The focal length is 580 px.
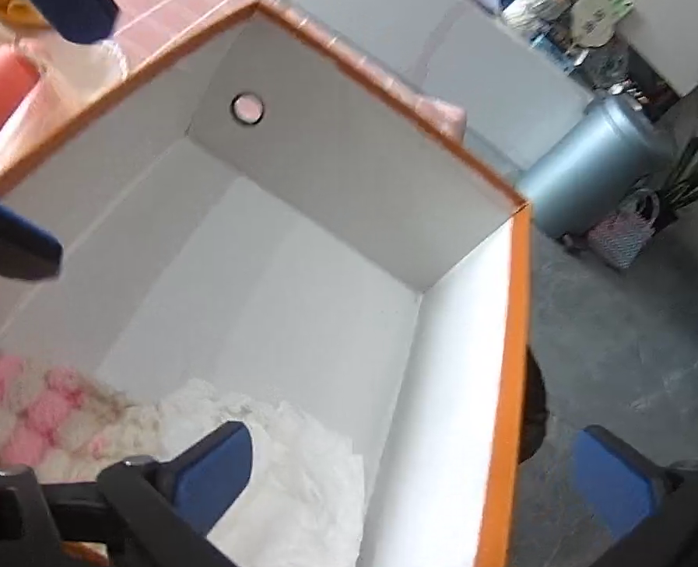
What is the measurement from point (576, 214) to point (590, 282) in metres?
0.216

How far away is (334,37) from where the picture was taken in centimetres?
156.1

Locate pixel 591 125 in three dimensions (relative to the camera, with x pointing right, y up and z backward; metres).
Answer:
(0.634, 0.425, -1.412)

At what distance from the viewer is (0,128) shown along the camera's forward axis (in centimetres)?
28.5

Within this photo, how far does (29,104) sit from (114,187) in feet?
0.232

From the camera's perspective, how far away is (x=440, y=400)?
30.8 centimetres

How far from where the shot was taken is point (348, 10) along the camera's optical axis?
1.497 meters

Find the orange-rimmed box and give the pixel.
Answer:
(515, 362)

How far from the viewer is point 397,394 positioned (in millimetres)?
370

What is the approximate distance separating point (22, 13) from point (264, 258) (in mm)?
259

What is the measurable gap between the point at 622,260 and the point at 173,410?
1.669 m

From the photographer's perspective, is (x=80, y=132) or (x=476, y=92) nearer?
(x=80, y=132)

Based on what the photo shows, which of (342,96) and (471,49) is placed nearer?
(342,96)

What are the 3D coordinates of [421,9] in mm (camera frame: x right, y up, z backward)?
(181, 746, -1453)

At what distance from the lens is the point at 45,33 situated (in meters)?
0.363

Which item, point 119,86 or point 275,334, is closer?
point 119,86

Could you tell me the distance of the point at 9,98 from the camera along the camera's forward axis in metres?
0.275

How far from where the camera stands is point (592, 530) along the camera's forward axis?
1.047 meters
